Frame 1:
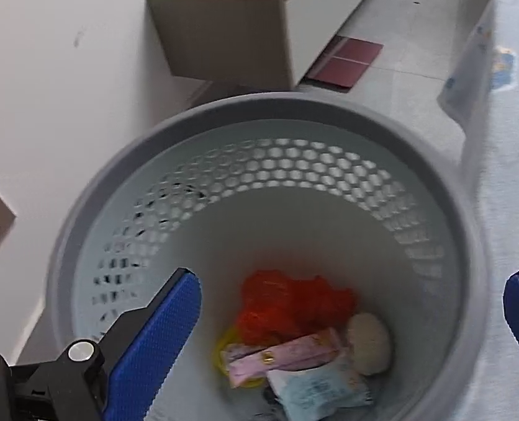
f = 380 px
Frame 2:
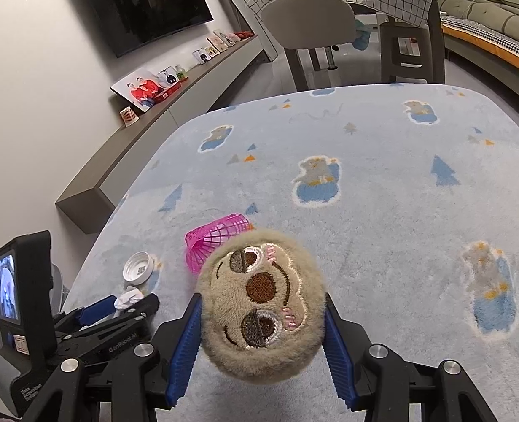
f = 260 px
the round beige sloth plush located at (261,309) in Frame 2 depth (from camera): 10.5 cm
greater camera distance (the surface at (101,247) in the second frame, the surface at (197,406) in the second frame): the surface at (101,247) in the second frame
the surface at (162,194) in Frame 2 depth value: 38.0 cm
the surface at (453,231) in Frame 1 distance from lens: 19.1 cm
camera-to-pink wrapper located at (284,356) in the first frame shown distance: 37.1 cm
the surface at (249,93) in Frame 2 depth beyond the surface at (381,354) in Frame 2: 196.2 cm
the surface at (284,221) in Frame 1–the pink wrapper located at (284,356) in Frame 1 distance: 14.0 cm
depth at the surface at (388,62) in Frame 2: 115.5 cm
